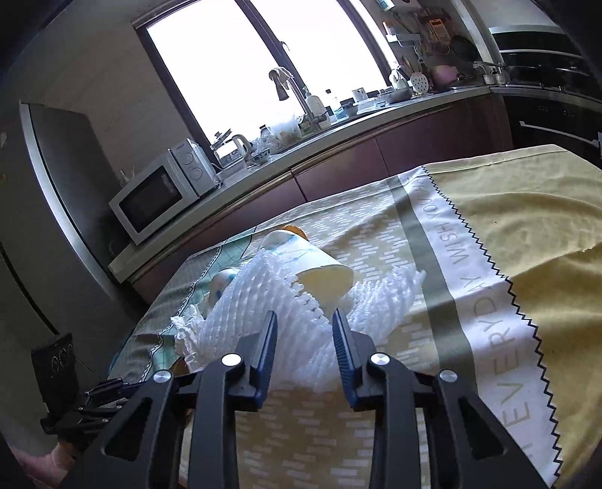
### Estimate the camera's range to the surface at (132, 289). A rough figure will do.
The surface at (132, 289) sits about 74 centimetres away.

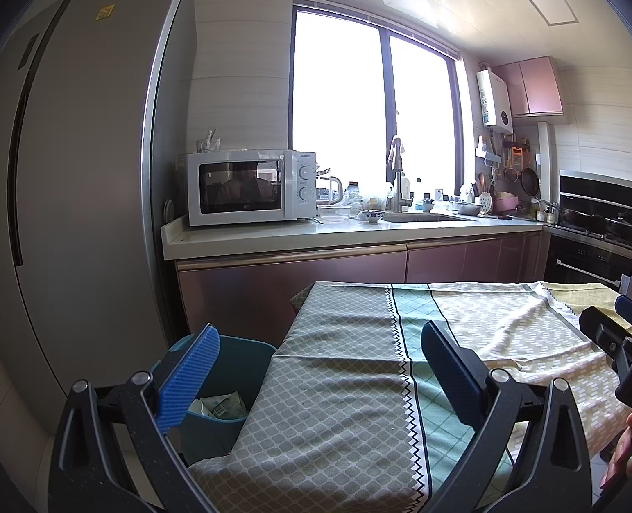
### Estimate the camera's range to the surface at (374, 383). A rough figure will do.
The surface at (374, 383) sits about 25 centimetres away.

